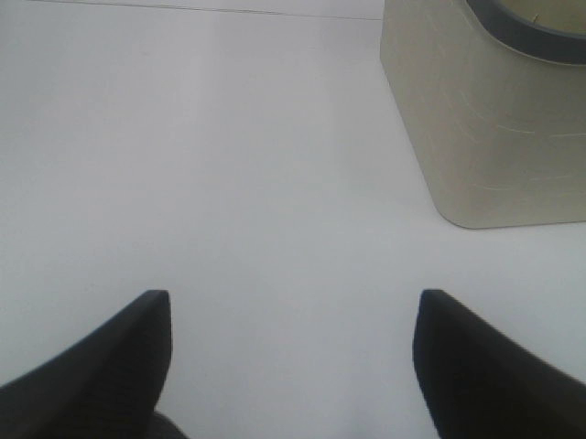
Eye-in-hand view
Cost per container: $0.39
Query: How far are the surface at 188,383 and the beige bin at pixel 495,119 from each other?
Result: 29.5 centimeters
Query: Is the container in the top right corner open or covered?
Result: The part of it in view is open at the top.
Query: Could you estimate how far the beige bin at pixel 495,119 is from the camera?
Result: 32.6 centimeters
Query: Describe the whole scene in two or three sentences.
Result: A plain pale grey-white surface fills most of the view, with a beige container with a dark rim partly visible in the top right corner. Two dark, blurry gripper fingers reach in from the bottom left and bottom right.
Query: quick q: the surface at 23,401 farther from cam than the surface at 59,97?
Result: Nope
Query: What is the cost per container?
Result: The cost per container is $0.39.
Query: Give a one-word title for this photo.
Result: Workspace
